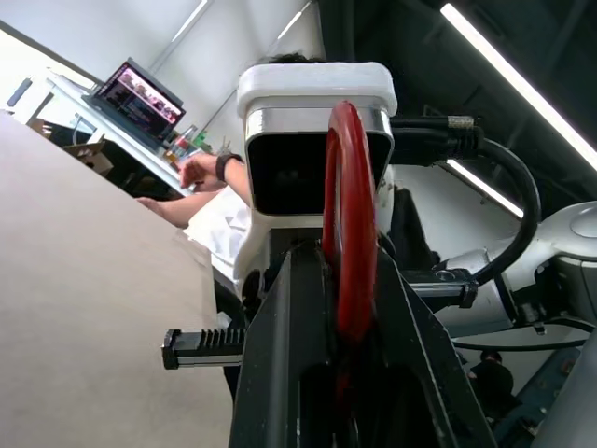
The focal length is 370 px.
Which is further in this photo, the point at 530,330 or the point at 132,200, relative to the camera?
the point at 132,200

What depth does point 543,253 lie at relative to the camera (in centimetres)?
24.5

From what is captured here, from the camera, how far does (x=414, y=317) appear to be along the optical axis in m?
0.064

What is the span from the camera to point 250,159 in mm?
121

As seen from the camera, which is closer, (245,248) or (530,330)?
(245,248)

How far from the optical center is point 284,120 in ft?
0.356

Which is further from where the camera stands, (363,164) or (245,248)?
(245,248)

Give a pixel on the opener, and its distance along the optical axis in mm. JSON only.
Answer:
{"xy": [351, 224], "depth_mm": 61}

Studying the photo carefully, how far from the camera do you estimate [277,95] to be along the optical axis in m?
0.109

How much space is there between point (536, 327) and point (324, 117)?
0.232 m

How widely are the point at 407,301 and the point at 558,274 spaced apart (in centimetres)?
23.2

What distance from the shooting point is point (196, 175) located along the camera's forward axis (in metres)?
0.970

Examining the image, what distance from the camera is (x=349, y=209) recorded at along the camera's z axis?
0.203 ft

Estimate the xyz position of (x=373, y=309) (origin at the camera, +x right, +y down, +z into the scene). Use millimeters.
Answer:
(13, 14, 63)

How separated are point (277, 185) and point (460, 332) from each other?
8.58 inches

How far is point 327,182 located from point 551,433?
0.197 metres

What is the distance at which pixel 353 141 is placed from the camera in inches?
2.58

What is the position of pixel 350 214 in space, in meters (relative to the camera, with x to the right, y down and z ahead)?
(0.009, -0.002, 0.062)
